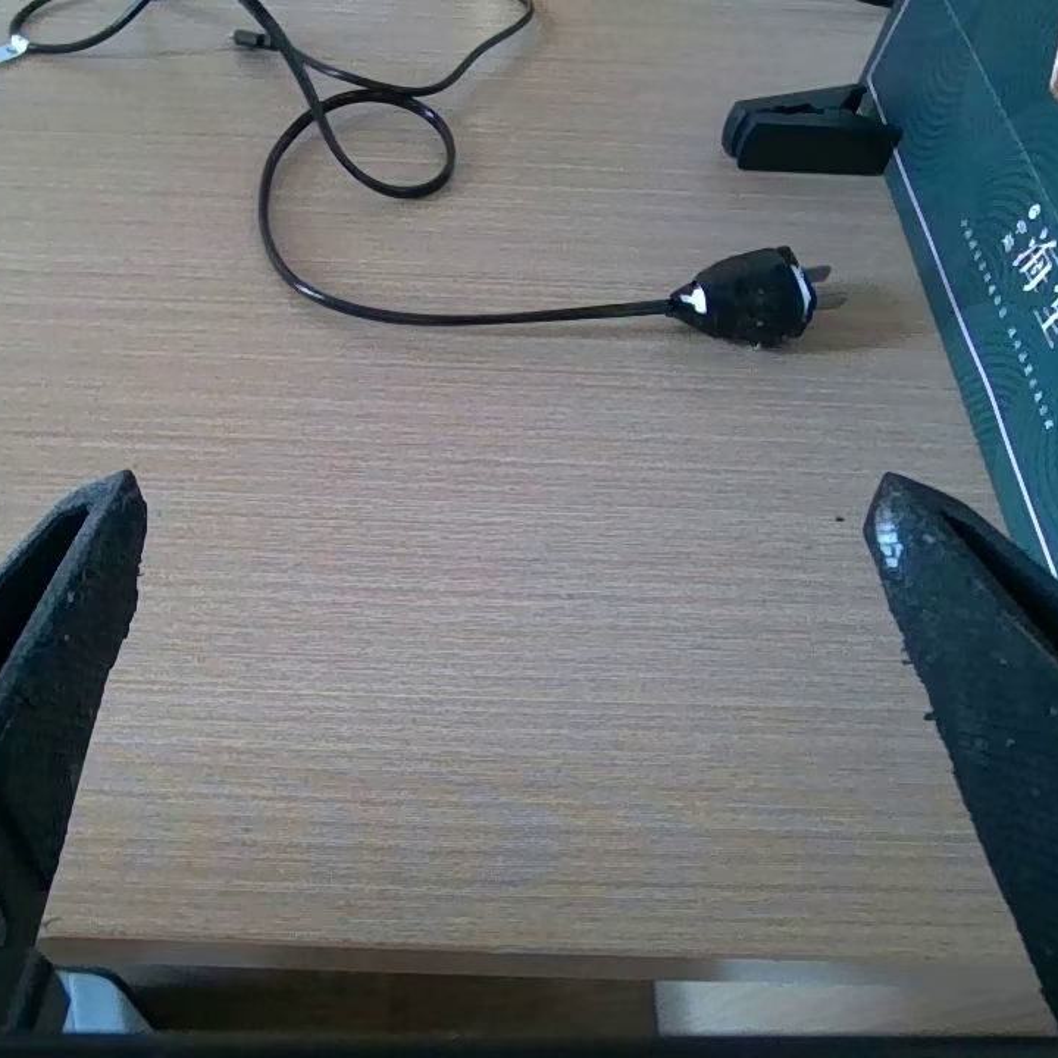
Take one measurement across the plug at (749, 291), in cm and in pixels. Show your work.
True size: about 3.6 cm
Opposite edges: (733, 256), (773, 344)
Apparent size = sqrt((773 - 733)^2 + (344 - 256)^2) = 97 px
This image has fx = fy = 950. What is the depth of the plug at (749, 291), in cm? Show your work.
Depth = focal length * true size / apparent size = 950 * 3.6 / 97 = 35.3 cm
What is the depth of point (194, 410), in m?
0.326
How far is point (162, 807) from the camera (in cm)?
25.9
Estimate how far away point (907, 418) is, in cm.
34.5
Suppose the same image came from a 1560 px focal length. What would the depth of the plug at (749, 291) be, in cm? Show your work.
Depth = focal length * true size / apparent size = 1560 * 3.6 / 97 = 57.9 cm
